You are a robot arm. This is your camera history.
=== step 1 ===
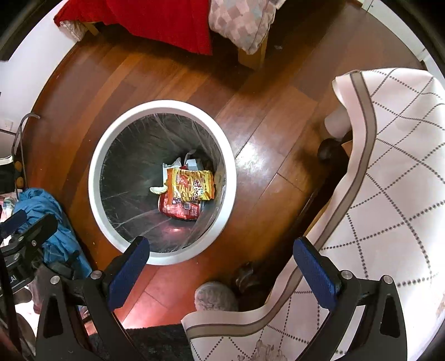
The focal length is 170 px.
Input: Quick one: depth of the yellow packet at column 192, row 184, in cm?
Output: 36.2cm
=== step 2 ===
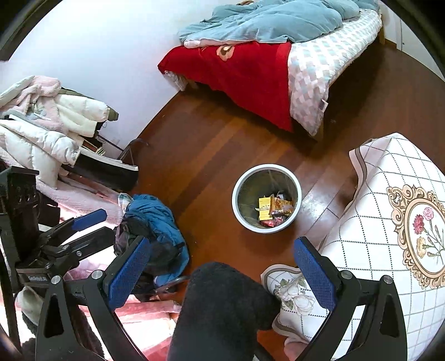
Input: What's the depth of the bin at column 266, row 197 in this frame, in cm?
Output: 75.8cm
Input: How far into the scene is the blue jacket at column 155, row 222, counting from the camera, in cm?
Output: 86.5cm
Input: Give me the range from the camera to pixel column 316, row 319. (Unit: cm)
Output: 23.2cm
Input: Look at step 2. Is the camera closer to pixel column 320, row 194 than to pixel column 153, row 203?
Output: Yes
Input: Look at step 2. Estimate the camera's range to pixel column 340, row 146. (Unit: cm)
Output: 72.7cm
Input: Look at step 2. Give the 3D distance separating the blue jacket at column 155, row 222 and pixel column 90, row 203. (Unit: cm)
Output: 36.7cm
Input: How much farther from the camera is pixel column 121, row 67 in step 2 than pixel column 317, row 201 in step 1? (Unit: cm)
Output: 66.8cm
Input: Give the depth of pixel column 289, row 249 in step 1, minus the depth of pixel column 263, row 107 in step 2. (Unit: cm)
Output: -35.8cm
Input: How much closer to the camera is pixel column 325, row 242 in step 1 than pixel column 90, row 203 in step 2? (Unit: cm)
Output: 43.1cm
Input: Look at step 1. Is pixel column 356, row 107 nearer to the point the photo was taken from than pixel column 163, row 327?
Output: Yes
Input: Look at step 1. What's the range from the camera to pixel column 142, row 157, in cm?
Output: 33.2cm
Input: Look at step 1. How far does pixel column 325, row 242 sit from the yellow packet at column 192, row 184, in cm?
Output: 27.5cm
